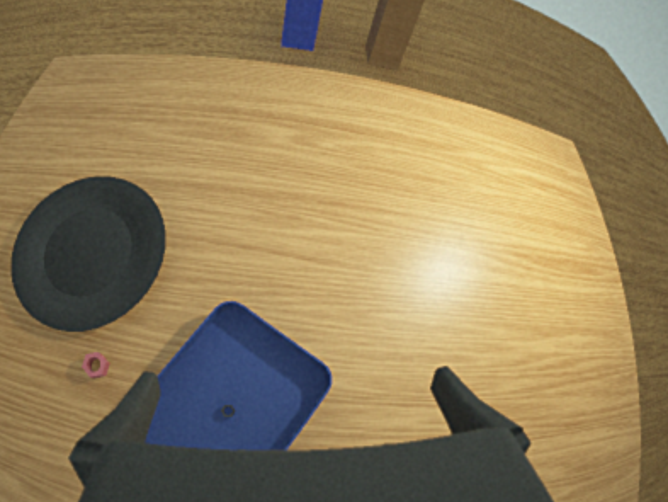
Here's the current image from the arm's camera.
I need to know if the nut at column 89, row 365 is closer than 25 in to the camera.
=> Yes
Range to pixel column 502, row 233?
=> Close to 21.3 in.
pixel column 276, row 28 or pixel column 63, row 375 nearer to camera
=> It's pixel column 63, row 375.
